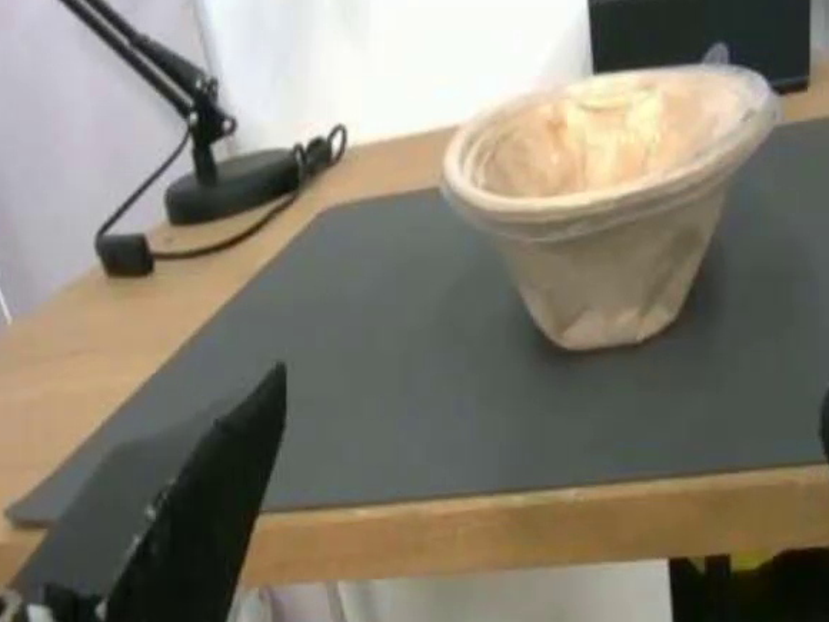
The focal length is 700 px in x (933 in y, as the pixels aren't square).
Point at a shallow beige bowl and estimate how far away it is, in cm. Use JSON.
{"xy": [608, 200], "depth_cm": 24.1}
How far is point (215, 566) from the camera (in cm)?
10.1
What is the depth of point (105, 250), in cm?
58.9
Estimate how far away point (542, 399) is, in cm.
29.8
